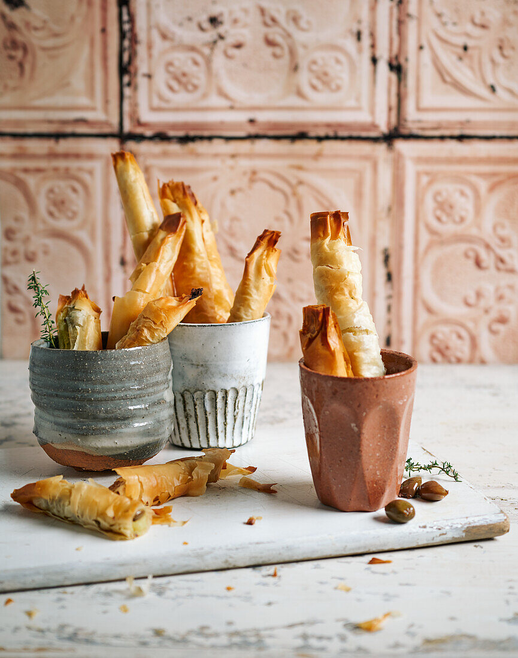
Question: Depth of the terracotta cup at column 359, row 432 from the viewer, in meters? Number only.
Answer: 0.533

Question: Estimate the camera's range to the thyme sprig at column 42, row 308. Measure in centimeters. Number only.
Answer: 61.4

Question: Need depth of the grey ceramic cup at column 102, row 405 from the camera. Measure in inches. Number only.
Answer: 22.7

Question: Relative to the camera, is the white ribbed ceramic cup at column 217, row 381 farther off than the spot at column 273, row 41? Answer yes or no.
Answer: No.

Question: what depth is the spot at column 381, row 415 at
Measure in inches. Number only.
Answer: 21.0

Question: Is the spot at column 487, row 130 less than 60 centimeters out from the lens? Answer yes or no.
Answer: No.

